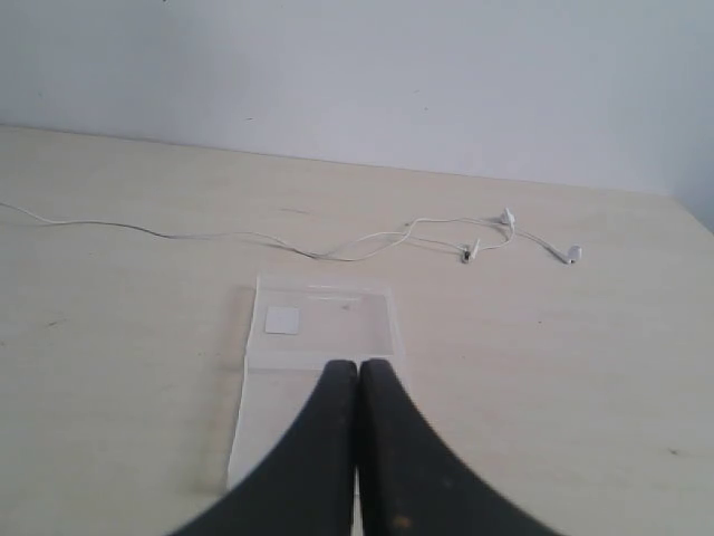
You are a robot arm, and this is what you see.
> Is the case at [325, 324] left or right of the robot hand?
Left
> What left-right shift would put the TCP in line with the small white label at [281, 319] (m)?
Left: 0.056 m
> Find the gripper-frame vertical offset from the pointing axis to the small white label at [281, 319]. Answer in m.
Down: 0.129 m
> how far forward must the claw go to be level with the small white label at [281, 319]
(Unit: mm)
Approximately 283 mm
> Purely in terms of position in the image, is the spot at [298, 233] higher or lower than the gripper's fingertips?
Higher
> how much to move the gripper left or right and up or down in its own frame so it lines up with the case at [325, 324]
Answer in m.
Left: 0.022 m, down: 0.132 m
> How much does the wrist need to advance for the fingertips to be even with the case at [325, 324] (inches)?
Approximately 11.1 in
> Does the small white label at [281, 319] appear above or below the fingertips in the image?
Above
